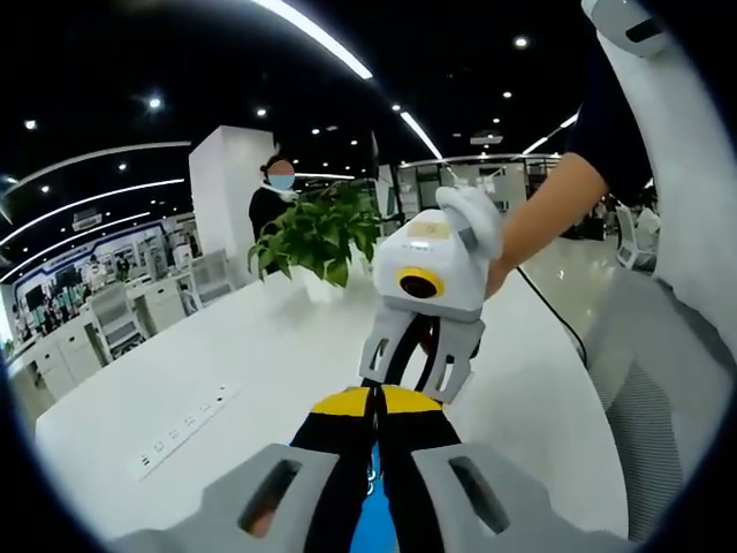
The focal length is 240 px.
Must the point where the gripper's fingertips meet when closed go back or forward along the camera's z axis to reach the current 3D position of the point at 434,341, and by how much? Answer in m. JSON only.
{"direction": "forward", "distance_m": 0.054}

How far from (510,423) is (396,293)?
23.5cm

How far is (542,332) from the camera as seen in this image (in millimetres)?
376

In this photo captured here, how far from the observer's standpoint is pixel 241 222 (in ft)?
9.11

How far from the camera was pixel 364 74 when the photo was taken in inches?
78.25

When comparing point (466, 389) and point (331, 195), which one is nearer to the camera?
point (466, 389)

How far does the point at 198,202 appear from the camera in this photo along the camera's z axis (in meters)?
2.79

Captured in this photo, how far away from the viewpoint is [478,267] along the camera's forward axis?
0.14 metres

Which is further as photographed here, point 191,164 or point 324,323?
point 191,164

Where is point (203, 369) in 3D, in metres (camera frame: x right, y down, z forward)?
(-0.378, 0.205, 0.414)

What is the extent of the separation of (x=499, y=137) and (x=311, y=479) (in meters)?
6.40

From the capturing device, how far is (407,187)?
552.4cm

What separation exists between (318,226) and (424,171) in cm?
553.7

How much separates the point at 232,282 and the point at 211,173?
1.67m

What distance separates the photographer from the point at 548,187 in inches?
7.47

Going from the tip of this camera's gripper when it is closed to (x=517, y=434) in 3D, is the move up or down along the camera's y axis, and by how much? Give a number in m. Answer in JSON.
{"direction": "down", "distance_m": 0.126}

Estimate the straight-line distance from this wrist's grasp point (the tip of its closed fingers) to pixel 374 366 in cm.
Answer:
5.8

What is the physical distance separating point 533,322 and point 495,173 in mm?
5930

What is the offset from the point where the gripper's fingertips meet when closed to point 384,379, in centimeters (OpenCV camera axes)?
(0.4, 1.4, 4.6)

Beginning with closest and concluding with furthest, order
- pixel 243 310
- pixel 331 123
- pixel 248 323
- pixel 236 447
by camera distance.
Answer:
pixel 236 447
pixel 248 323
pixel 243 310
pixel 331 123

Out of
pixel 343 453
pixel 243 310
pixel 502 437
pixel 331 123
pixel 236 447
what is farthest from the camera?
pixel 331 123

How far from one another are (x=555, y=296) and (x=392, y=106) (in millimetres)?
3786

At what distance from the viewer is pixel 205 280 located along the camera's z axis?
2.12 metres

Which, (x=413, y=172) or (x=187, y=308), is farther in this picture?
(x=413, y=172)

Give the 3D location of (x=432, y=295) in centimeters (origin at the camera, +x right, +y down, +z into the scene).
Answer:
(3.6, 1.1, 14.5)

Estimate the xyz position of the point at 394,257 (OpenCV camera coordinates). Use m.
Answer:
(0.012, -0.011, 0.139)

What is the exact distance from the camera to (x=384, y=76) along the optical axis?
2.57m
